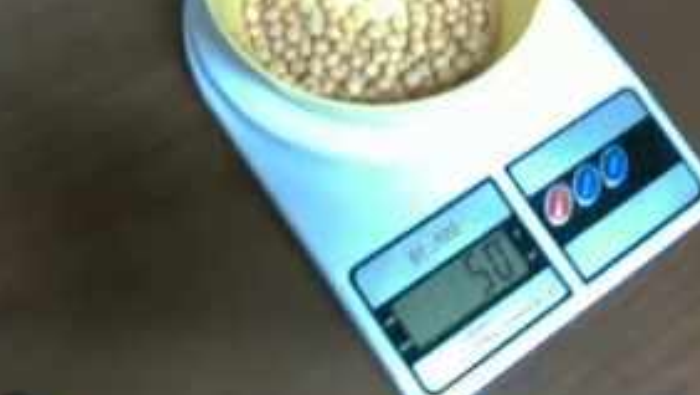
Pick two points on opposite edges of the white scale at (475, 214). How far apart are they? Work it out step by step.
True size ≈ 15.2 cm
Edge pixels: (286, 218), (579, 9)
Apparent size = √((579 - 286)² + (218 - 9)²) = 360 px
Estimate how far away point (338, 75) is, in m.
0.293
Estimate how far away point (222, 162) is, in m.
0.326
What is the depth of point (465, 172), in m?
0.313
